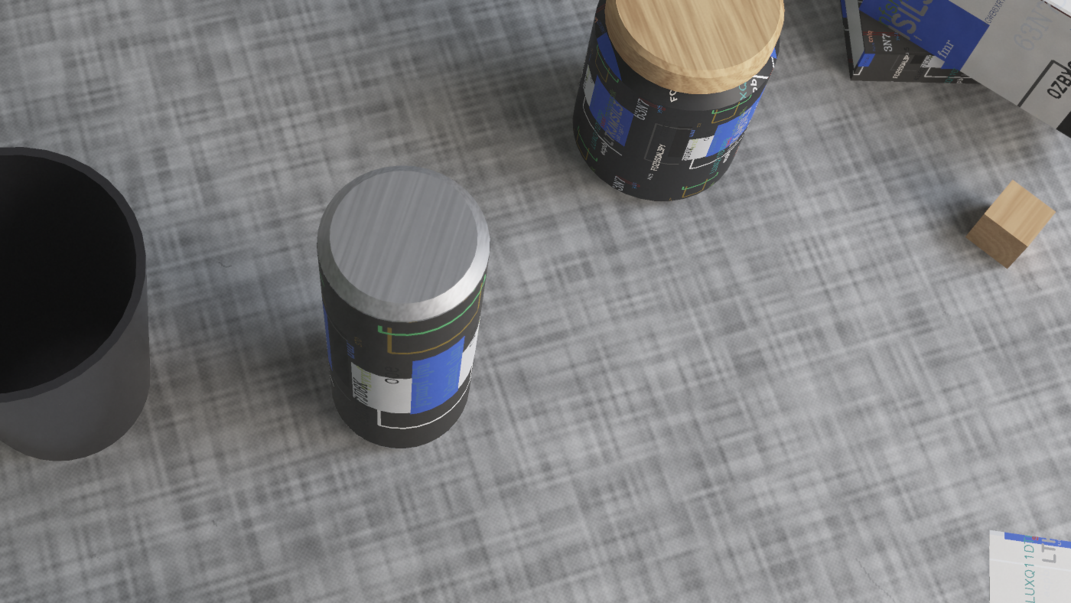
The estimated depth of the block located at (x=1010, y=224) from the camera is 60 cm.
Of the spot at (x=958, y=434) and the can located at (x=402, y=301), the camera is closer to the can located at (x=402, y=301).
The distance between the lens and the spot at (x=651, y=195) is 60 cm.
